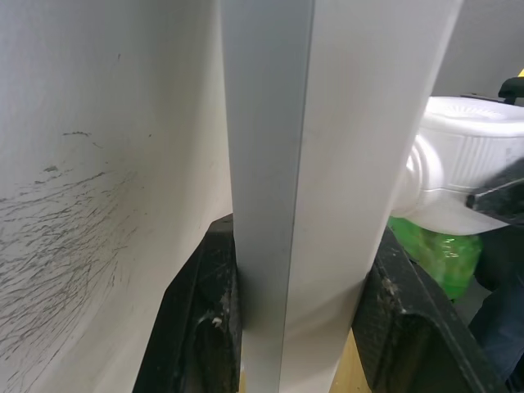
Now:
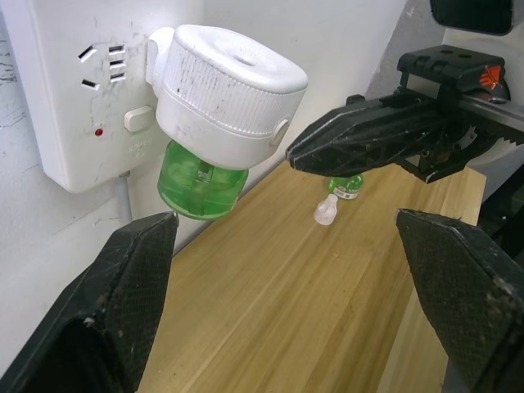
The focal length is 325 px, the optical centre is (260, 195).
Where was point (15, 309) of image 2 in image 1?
out of view
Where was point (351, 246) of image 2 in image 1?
hidden
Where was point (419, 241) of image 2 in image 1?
on the gripper
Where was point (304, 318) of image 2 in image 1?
out of view
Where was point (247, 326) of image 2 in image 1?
out of view
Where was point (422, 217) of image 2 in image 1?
on the gripper
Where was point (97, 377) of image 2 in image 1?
on the gripper
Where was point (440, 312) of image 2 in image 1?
on the gripper
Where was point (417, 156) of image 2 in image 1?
out of view
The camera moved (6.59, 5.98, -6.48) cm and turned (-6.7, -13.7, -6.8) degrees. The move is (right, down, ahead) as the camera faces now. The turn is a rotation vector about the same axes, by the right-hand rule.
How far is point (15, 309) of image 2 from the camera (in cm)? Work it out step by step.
Match in image 1: out of view, so can't triangulate
Depth by eye ≈ 19.8 cm
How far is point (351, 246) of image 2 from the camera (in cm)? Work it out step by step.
Match in image 1: hidden, so can't triangulate
Depth by eye ≈ 40.5 cm
